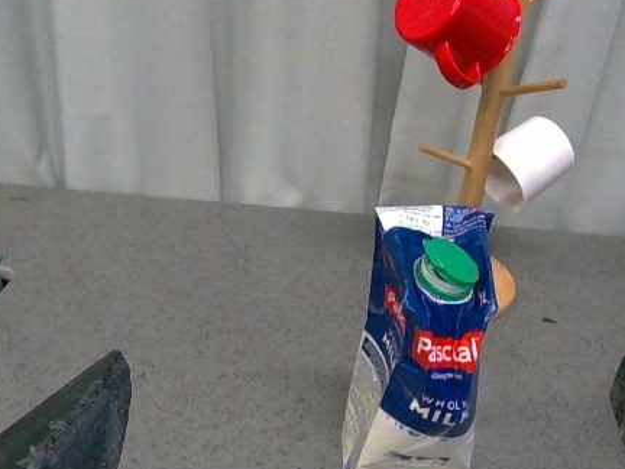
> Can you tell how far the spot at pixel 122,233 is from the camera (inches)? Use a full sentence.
The camera sees the spot at pixel 122,233 at a depth of 25.8 in.
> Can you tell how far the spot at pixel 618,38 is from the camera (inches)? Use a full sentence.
The camera sees the spot at pixel 618,38 at a depth of 24.0 in.
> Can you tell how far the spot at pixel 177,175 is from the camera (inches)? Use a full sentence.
The camera sees the spot at pixel 177,175 at a depth of 28.5 in.
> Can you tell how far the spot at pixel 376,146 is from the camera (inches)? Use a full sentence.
The camera sees the spot at pixel 376,146 at a depth of 27.2 in.
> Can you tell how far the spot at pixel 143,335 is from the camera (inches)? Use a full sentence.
The camera sees the spot at pixel 143,335 at a depth of 20.2 in.
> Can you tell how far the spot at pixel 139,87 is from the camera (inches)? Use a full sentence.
The camera sees the spot at pixel 139,87 at a depth of 26.4 in.
